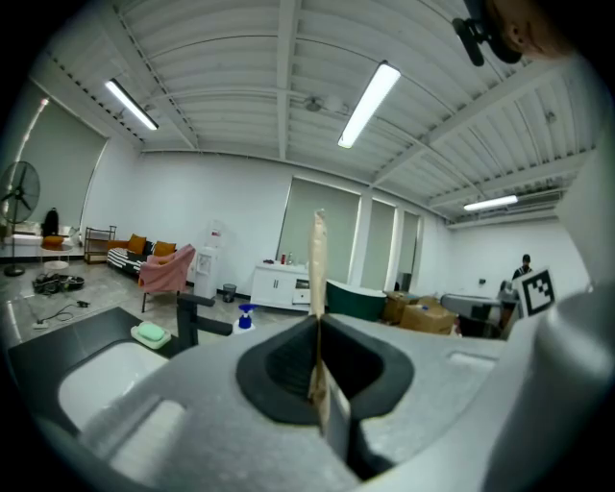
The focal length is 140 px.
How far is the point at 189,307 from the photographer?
271 mm

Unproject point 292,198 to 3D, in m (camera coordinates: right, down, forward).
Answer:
(-0.404, -0.875, 2.691)

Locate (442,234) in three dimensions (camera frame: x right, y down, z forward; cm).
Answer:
(366.1, -25.7, 333.0)

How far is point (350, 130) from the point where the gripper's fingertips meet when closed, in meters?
1.89

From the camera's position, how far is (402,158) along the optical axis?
1.86m

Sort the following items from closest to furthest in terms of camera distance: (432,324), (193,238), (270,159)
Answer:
(432,324)
(193,238)
(270,159)

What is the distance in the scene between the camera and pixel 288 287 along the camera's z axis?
206.9cm

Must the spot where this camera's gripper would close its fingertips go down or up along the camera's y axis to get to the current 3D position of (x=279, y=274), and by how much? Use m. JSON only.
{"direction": "down", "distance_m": 0.388}

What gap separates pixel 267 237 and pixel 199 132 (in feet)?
7.80

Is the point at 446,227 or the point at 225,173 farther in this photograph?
the point at 446,227

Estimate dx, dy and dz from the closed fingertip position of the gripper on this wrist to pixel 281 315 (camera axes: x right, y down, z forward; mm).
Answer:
(-506, 1044, 1945)

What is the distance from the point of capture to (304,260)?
2709 mm

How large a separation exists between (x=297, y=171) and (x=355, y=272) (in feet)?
7.58

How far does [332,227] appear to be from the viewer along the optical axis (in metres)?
2.86

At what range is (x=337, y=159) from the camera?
8.049ft

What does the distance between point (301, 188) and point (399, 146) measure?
185.7 centimetres

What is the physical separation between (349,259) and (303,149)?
7.504 feet

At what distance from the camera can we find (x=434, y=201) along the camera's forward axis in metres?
2.76

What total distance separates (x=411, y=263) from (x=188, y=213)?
5.03 metres

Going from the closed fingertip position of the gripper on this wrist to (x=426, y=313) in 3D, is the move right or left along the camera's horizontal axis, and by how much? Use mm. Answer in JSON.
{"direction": "right", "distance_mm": 1648}

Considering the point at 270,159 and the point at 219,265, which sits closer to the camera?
the point at 219,265

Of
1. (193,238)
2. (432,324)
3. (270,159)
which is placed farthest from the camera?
(270,159)

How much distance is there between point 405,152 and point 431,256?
9.204 feet

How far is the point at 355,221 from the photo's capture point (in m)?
2.97

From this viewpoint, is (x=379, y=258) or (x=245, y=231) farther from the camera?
(x=379, y=258)

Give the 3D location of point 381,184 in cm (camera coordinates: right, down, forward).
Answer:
(138.0, -123.5, 270.4)

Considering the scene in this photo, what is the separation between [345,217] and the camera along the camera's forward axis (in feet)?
9.60
